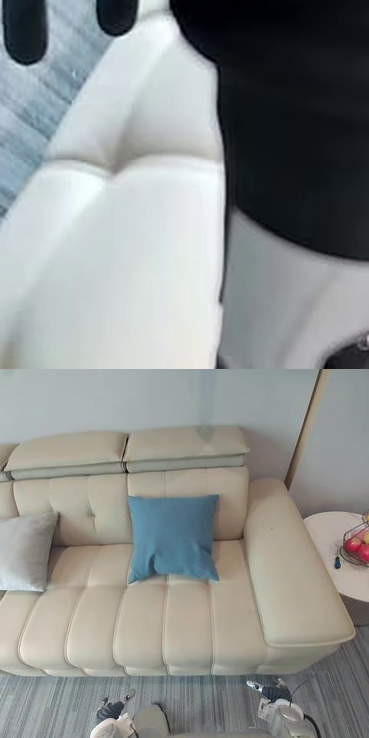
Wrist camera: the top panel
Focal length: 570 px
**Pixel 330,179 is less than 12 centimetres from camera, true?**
Yes.

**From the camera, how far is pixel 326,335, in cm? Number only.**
7.7

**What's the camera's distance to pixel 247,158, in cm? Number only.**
7.0

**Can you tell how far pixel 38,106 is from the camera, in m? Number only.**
0.689

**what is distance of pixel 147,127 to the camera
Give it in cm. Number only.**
44.6

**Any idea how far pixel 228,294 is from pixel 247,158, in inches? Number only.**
0.9

